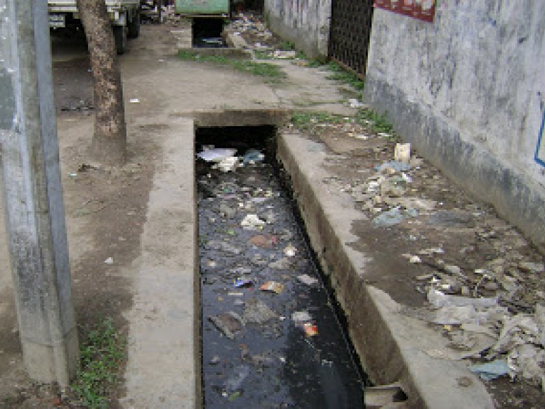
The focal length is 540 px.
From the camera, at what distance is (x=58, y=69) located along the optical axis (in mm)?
8225

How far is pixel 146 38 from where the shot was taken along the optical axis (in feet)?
38.6

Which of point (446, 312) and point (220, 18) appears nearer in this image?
point (446, 312)

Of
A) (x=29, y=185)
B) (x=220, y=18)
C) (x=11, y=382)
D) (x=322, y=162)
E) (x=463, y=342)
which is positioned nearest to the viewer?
(x=29, y=185)

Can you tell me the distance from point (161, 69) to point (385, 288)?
6.40m

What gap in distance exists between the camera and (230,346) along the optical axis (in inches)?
131

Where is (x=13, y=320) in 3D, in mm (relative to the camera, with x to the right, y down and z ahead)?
(-1273, 567, 2635)

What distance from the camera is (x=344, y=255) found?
142 inches

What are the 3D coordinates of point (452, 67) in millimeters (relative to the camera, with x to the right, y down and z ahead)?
(1591, -1217, 4818)

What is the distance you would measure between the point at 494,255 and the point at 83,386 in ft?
8.64

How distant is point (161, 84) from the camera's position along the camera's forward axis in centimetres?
753

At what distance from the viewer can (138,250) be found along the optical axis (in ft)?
11.0

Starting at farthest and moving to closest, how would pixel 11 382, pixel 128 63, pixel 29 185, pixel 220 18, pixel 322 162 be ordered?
pixel 220 18 > pixel 128 63 > pixel 322 162 > pixel 11 382 > pixel 29 185

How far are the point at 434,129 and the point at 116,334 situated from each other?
3.63 m

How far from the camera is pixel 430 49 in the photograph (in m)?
5.22

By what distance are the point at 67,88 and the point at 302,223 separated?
13.0 feet

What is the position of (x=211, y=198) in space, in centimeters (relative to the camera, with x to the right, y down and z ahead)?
(-62, -6, 549)

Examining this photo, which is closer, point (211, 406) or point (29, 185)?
point (29, 185)

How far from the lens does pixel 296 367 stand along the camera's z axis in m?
3.27

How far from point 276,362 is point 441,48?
11.0ft

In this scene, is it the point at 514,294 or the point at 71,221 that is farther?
the point at 71,221

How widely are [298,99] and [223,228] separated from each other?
2786 mm

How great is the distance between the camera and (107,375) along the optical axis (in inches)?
90.2
